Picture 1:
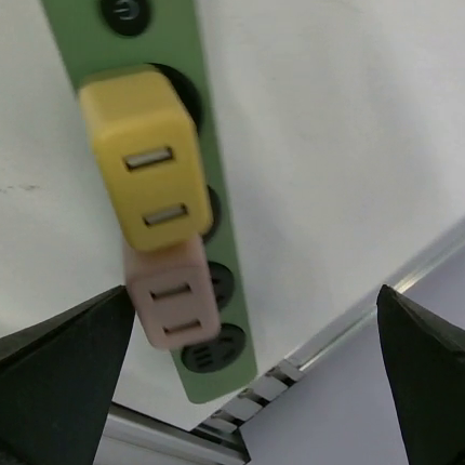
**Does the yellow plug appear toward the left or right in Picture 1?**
Left.

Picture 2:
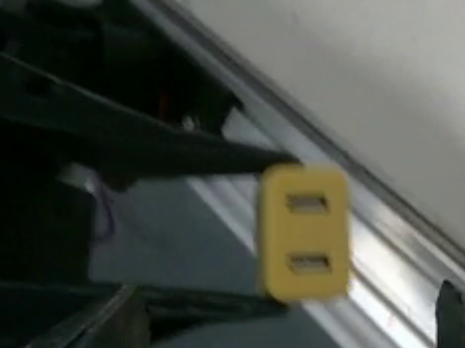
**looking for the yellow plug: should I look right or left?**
Right.

